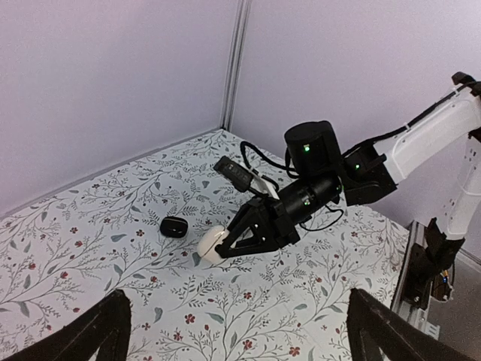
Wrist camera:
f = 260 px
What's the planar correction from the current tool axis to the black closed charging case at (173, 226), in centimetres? Left by 12.4 cm and down by 20.1 cm
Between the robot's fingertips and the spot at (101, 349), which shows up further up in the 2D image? The robot's fingertips
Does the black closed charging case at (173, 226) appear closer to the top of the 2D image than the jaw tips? Yes
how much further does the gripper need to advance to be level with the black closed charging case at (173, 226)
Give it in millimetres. ~323 mm
